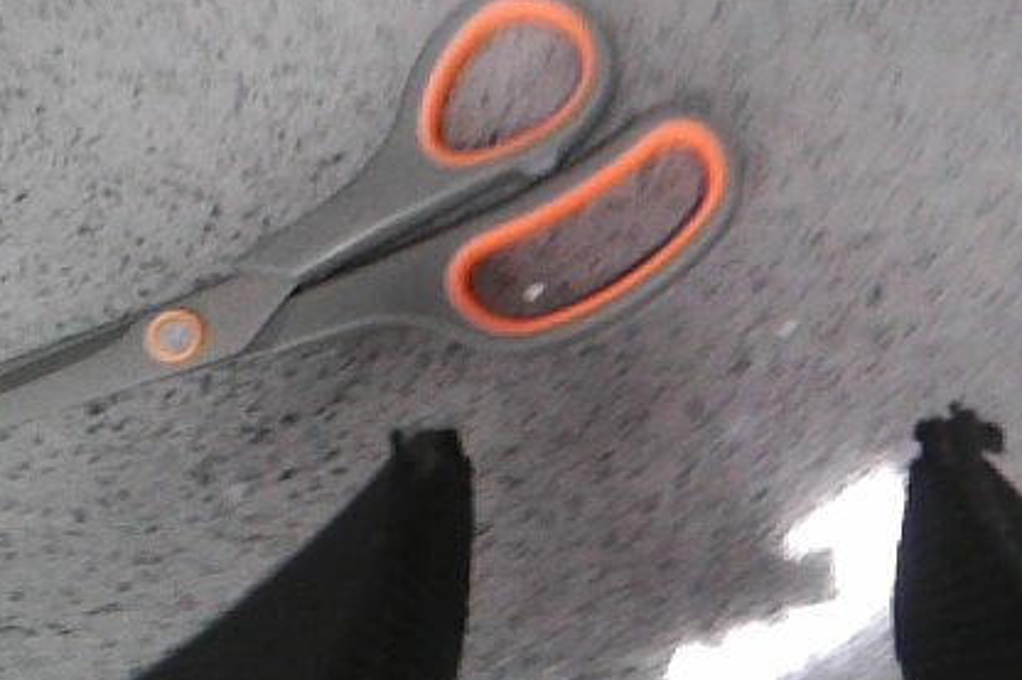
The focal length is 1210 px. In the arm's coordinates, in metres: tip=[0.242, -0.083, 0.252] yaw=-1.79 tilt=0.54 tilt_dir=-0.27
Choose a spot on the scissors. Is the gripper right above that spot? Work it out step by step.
Scissors: pixel (364, 261)
Where the gripper would land: (648, 457)
Error right in the image ≈ -0.061 m
Error up in the image ≈ 0.039 m
Image right, in the arm's axes = (cos(yaw), sin(yaw)) = (cos(-1.79), sin(-1.79)) = (-0.217, -0.976)
Image up, in the arm's axes = (-sin(yaw), cos(yaw)) = (0.976, -0.217)
Move = error right × image right + error up × image up = -0.061 × (-0.217, -0.976) + 0.039 × (0.976, -0.217) = (0.051, 0.051) m
New position = tip + move = (0.242, -0.083) + (0.051, 0.051) = (0.293, -0.032) m
Length of the move = √(0.051² + 0.051²) = 0.072 m
Lined up (within 0.02 m)? 0.072 ≥ 0.02, so no
